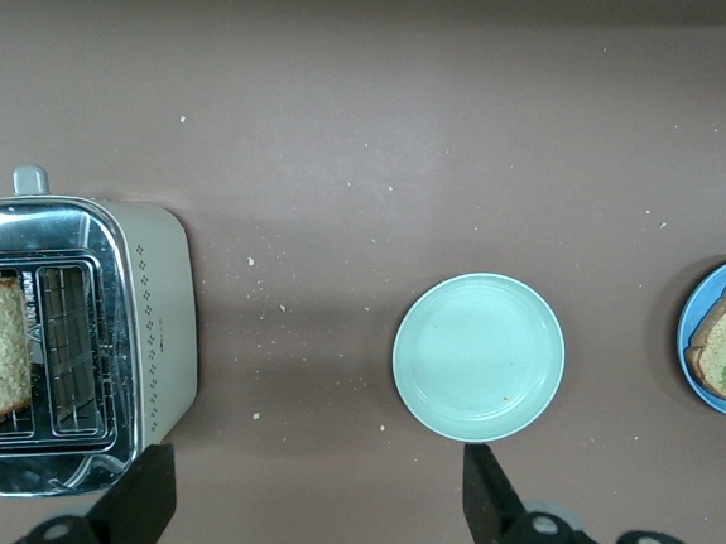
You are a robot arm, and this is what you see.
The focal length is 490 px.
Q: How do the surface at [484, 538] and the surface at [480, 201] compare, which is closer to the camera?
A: the surface at [484, 538]
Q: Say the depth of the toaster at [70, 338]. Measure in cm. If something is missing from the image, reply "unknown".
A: 40.8 cm
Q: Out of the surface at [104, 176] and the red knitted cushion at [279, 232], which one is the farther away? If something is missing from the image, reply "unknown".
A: unknown
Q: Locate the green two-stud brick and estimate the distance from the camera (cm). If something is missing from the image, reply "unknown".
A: unknown
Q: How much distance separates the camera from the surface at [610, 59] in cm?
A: 55.8 cm
